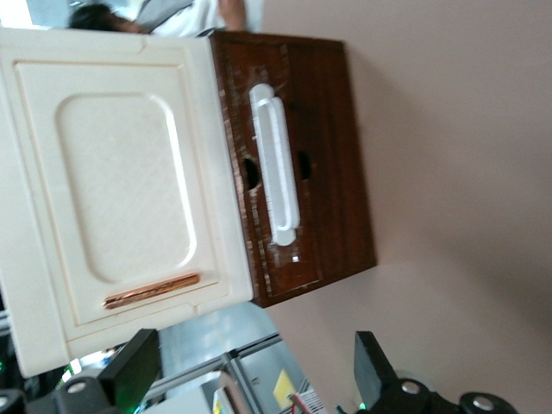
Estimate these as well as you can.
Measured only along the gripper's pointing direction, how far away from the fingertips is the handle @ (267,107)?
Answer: 27.8 centimeters or so.
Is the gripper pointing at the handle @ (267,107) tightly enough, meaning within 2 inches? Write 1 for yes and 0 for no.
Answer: 0
